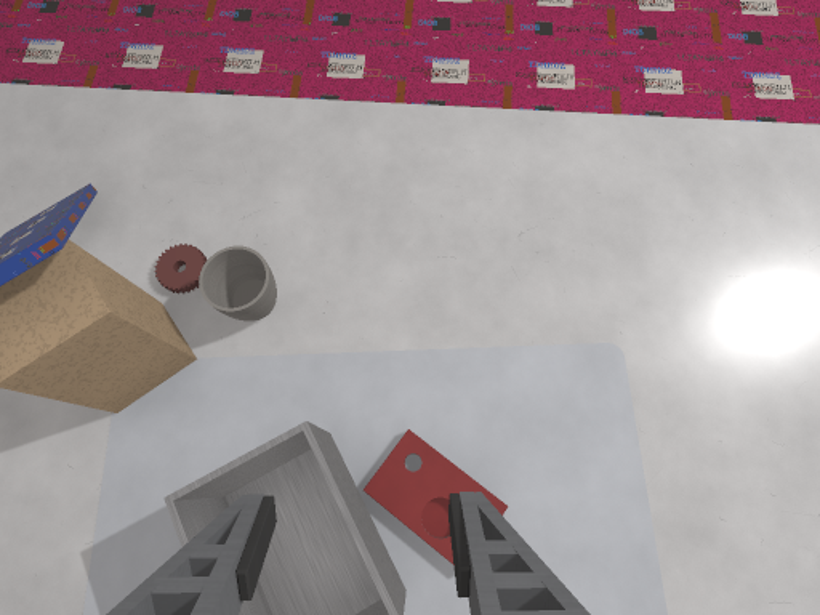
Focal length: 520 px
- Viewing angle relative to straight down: 18°
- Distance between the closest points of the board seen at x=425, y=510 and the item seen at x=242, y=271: 165mm
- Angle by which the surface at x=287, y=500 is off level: 0°
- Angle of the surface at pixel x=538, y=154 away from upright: 90°
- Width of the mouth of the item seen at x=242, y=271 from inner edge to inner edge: 55mm
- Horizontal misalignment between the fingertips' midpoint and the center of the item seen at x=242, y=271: 223mm
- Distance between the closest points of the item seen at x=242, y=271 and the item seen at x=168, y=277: 27mm
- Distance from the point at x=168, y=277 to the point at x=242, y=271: 73mm
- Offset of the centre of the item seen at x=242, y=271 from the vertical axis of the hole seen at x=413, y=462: 214mm
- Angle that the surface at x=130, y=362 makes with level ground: 90°
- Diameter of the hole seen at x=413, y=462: 15mm
